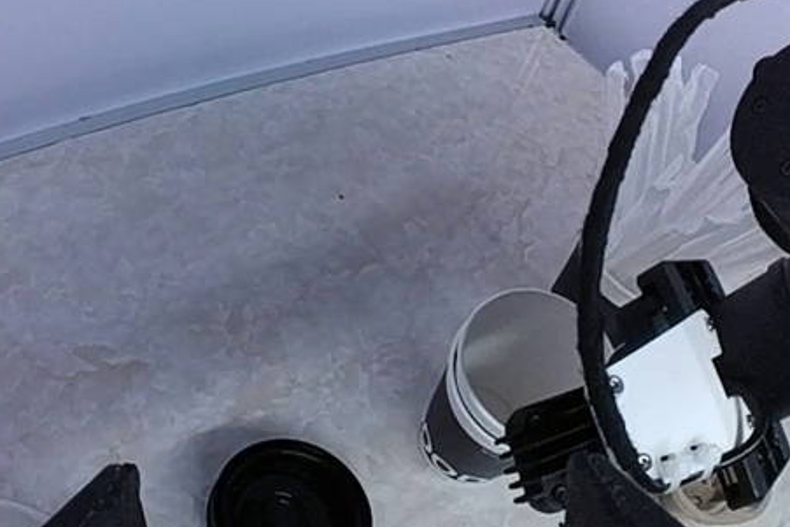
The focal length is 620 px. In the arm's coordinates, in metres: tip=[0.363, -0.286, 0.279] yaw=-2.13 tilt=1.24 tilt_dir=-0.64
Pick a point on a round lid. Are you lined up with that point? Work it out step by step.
Round lid: pixel (288, 505)
Going straight down, the gripper lands: below the image
Gap right in the image ≈ 0.014 m
Gap up in the image ≈ 0.064 m
Image right, in the arm's axes = (cos(yaw), sin(yaw)) = (cos(-2.13), sin(-2.13)) = (-0.531, -0.848)
Image up, in the arm's axes = (-sin(yaw), cos(yaw)) = (0.848, -0.531)
Move = gap right × image right + gap up × image up = 0.014 × (-0.531, -0.848) + 0.064 × (0.848, -0.531) = (0.047, -0.046) m
Goal = tip + move = (0.363, -0.286) + (0.047, -0.046) = (0.410, -0.332) m
Length of the move = √(0.047² + (-0.046)²) = 0.066 m
Lined up (within 0.02 m)? 0.066 ≥ 0.02, so no
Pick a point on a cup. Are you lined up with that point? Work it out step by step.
Cup: pixel (514, 356)
Going straight down, the gripper lands: below the image
Gap right in the image ≈ 0.130 m
Gap up in the image ≈ 0.132 m
Image right, in the arm's axes = (cos(yaw), sin(yaw)) = (cos(-2.13), sin(-2.13)) = (-0.531, -0.848)
Image up, in the arm's axes = (-sin(yaw), cos(yaw)) = (0.848, -0.531)
Move = gap right × image right + gap up × image up = 0.130 × (-0.531, -0.848) + 0.132 × (0.848, -0.531) = (0.043, -0.180) m
Goal = tip + move = (0.363, -0.286) + (0.043, -0.180) = (0.406, -0.466) m
Length of the move = √(0.043² + (-0.180)²) = 0.185 m
Lined up (within 0.02 m)? 0.185 ≥ 0.02, so no
